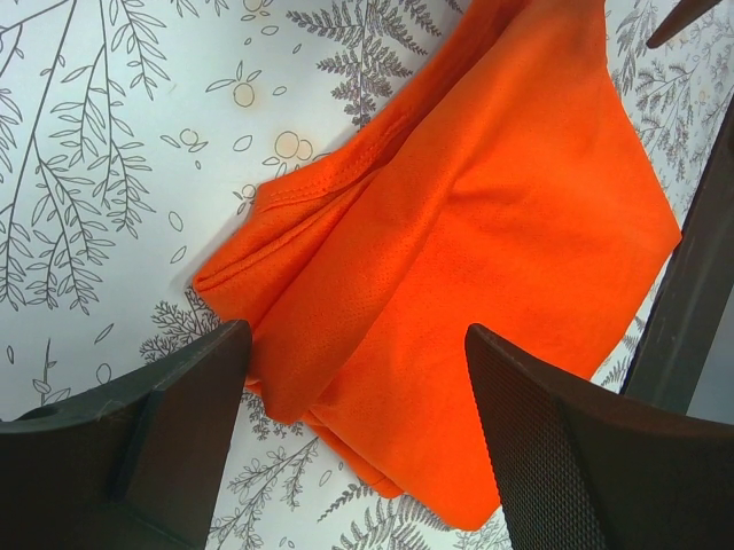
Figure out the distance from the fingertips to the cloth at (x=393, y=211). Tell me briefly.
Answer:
1.8in in a straight line.
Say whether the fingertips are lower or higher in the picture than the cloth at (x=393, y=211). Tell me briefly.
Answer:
In the picture, the fingertips appear lower than the cloth at (x=393, y=211).
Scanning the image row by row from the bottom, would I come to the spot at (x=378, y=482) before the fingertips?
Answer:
Yes.
